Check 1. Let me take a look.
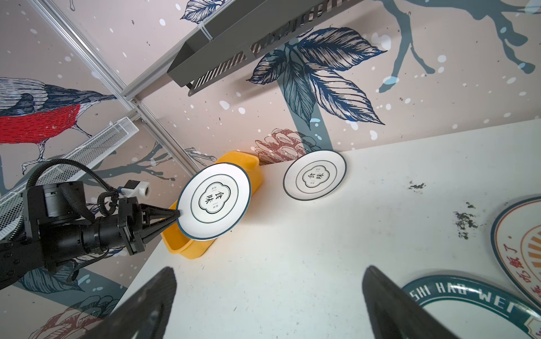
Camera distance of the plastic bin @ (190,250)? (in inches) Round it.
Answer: 20 in
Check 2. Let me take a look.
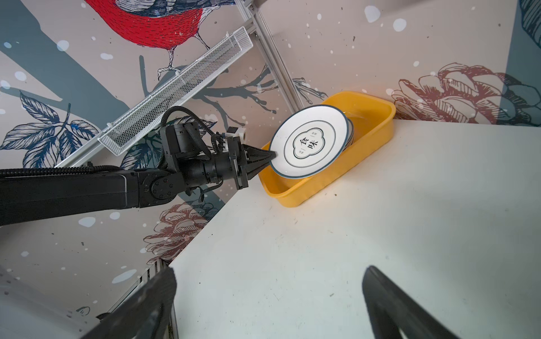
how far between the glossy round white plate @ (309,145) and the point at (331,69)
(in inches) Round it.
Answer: 12 in
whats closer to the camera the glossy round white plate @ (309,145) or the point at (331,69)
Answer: The glossy round white plate @ (309,145)
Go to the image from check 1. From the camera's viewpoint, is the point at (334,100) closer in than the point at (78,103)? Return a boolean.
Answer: True
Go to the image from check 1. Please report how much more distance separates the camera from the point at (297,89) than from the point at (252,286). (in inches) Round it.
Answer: 4 in
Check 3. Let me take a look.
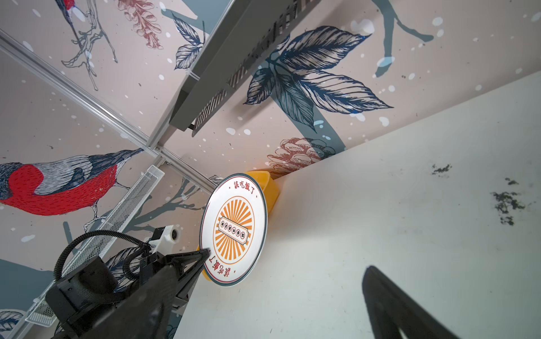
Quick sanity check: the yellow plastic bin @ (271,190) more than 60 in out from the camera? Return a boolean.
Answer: False
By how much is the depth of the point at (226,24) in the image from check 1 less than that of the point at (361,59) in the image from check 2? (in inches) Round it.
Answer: 3 in
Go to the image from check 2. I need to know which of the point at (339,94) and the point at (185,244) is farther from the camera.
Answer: The point at (185,244)
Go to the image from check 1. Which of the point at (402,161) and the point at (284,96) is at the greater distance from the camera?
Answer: The point at (284,96)
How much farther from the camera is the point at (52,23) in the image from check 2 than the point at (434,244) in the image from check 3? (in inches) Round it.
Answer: 5 in
